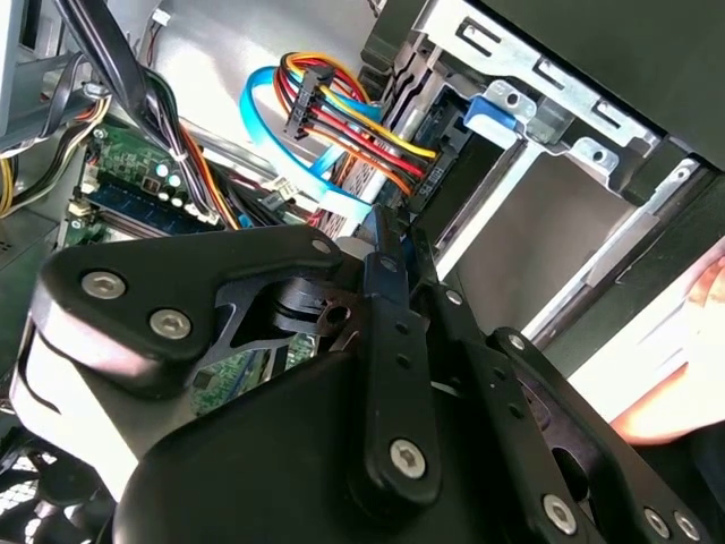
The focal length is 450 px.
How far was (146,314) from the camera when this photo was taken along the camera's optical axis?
0.069 meters

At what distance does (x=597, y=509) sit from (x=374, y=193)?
0.117 m

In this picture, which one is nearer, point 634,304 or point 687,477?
point 634,304

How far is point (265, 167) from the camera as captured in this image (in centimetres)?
31.0

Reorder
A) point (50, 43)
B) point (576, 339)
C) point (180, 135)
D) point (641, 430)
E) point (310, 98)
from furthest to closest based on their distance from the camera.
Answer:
point (641, 430)
point (50, 43)
point (180, 135)
point (576, 339)
point (310, 98)

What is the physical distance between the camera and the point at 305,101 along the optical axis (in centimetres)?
14.6

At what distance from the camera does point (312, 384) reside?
79 mm

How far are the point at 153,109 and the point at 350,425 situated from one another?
205 mm

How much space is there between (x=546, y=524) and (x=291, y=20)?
11.14 inches

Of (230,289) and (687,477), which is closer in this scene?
(230,289)

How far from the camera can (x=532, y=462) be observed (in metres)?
0.072

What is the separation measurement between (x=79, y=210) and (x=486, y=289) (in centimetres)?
26.3

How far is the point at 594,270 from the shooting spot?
16.0cm

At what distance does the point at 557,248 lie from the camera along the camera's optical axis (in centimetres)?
20.6

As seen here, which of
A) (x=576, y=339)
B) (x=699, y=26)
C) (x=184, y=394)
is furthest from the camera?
(x=576, y=339)

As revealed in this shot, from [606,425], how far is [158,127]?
9.09 inches

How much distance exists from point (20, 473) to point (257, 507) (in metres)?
0.365

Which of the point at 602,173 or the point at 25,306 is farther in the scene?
the point at 25,306

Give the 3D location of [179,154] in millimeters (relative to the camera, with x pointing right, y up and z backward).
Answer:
(-94, 59, -231)

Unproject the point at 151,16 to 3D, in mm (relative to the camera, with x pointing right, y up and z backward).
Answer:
(-123, 148, -260)

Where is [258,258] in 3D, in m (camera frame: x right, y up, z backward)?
(-0.021, 0.002, -0.094)

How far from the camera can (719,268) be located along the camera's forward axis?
34.7 centimetres

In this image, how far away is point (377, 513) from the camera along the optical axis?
0.199 ft
